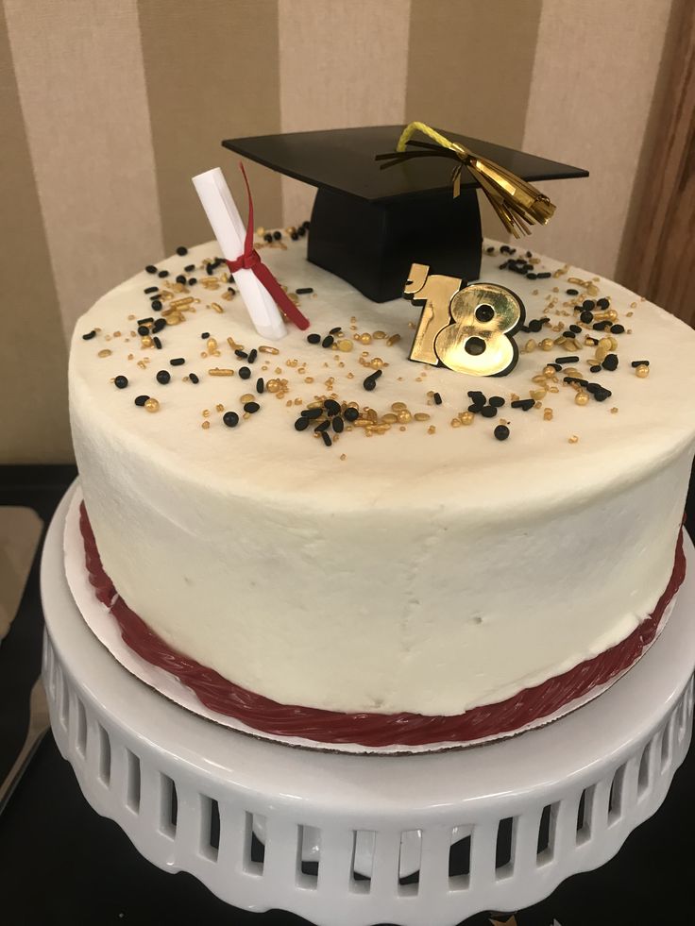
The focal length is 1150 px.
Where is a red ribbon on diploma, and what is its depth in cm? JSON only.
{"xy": [262, 271], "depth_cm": 42.1}
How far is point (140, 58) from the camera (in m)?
0.55
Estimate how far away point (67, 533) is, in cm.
45.7
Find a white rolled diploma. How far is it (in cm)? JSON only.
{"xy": [234, 250], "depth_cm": 41.7}
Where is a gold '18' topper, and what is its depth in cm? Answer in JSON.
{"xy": [464, 324], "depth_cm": 39.8}
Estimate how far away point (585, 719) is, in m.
0.39
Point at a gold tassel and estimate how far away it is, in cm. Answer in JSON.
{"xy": [492, 182], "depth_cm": 39.5}
